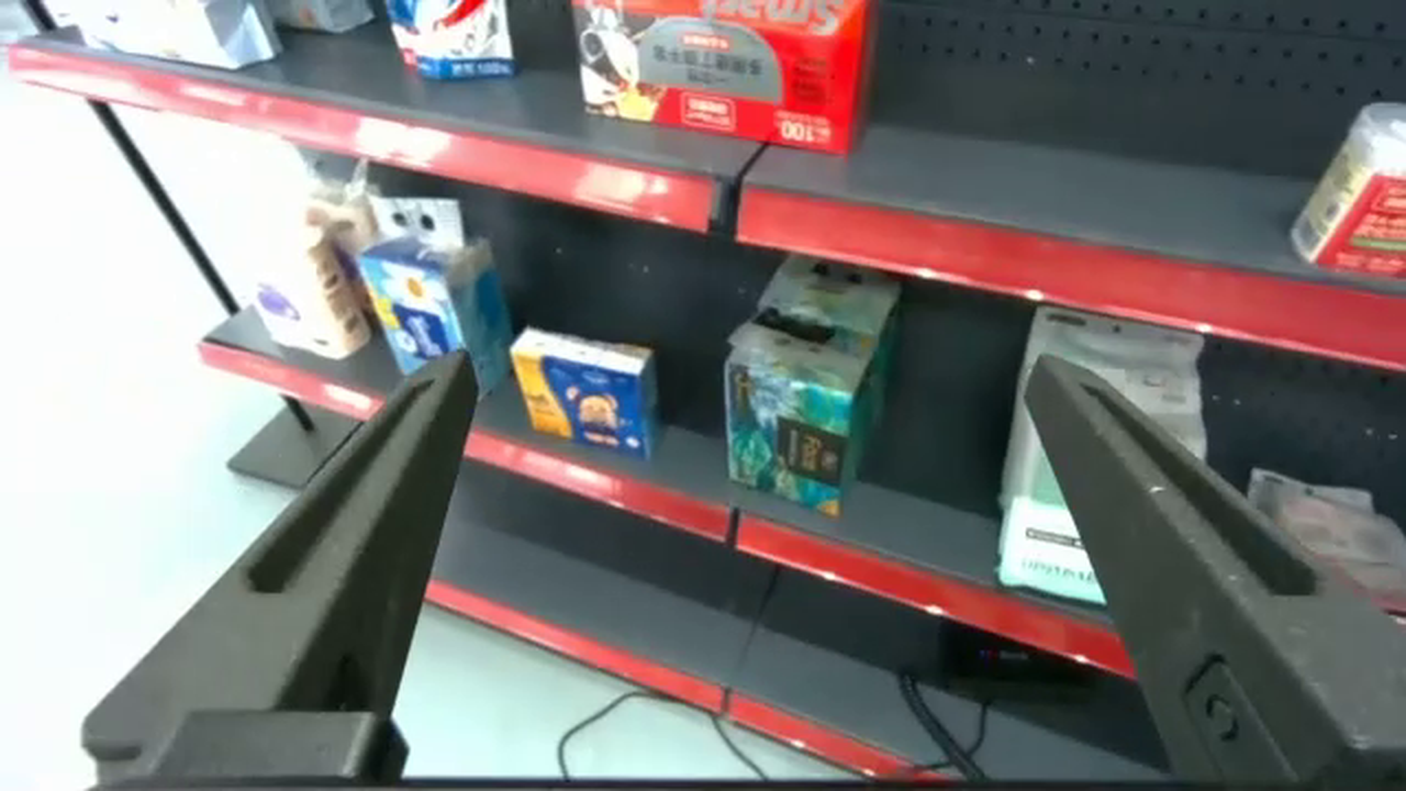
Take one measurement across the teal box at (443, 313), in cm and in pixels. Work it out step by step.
Real span ≈ 15.0 cm
Edge pixels: (386, 333), (501, 295)
Span in pixels = √((501 − 386)² + (333 − 295)²) = 121 px
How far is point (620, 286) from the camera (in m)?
1.00
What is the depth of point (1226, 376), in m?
0.78
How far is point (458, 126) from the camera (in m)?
0.59
